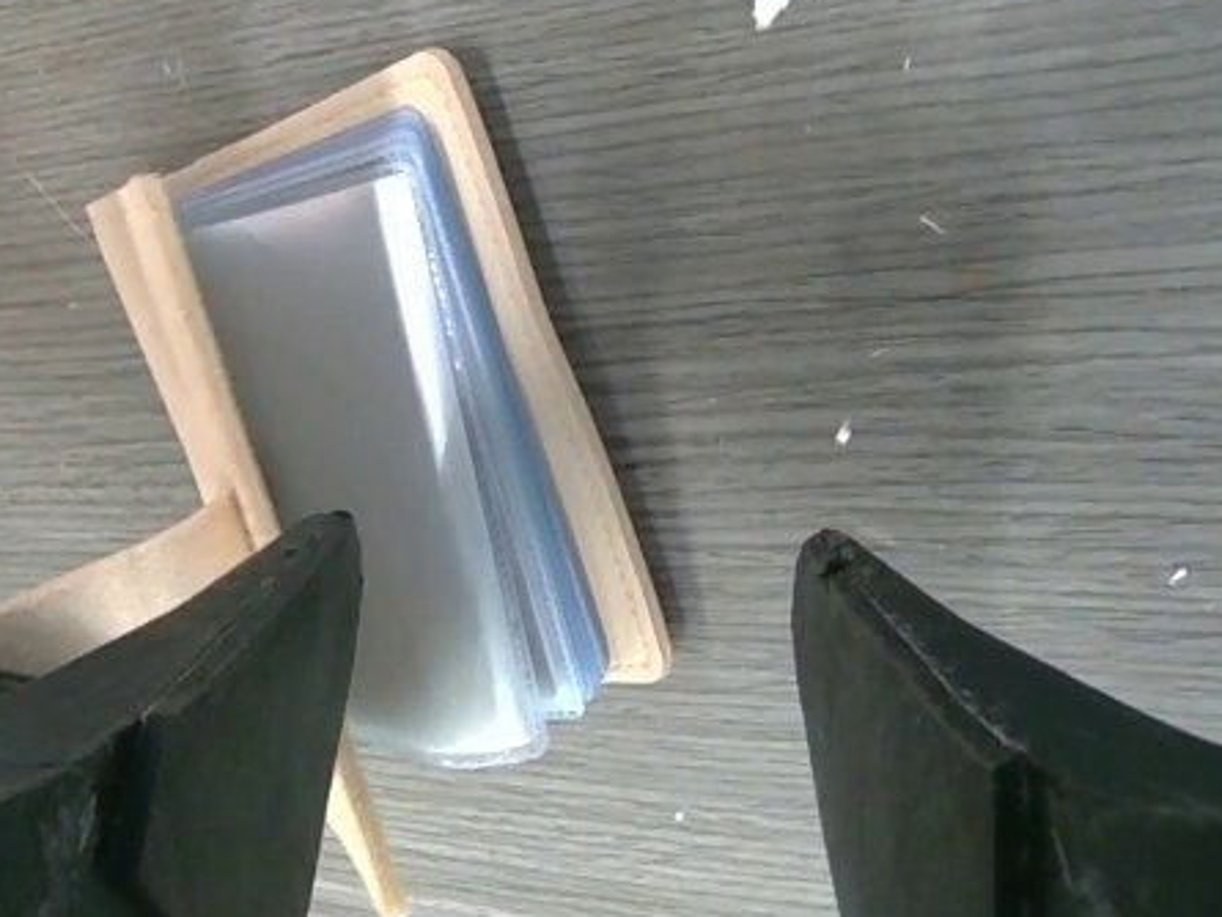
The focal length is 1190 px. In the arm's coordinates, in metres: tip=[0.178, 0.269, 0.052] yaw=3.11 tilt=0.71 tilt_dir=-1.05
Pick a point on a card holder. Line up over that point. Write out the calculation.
Card holder: at (558, 426)
Where the gripper would land: (686, 459)
Gap right in the image ≈ -0.014 m
Gap up in the image ≈ 0.009 m
Image right, in the arm's axes = (cos(yaw), sin(yaw)) = (cos(3.11), sin(3.11)) = (-1.000, 0.032)
Image up, in the arm's axes = (-sin(yaw), cos(yaw)) = (-0.032, -1.000)
Move = gap right × image right + gap up × image up = -0.014 × (-1.000, 0.032) + 0.009 × (-0.032, -1.000) = (0.014, -0.009) m
New position = tip + move = (0.178, 0.269) + (0.014, -0.009) = (0.192, 0.260) m
Length of the move = √(0.014² + (-0.009)²) = 0.017 m
Lined up to begin with (within 0.02 m)? 0.017 < 0.02, so yes
